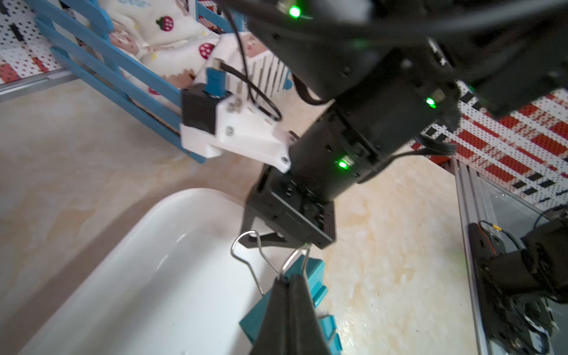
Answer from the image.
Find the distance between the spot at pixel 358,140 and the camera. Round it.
About 13 cm.
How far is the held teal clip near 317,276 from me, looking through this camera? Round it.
About 12 cm.
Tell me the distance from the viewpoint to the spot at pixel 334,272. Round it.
About 27 cm.
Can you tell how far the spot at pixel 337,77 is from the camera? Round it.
About 11 cm.
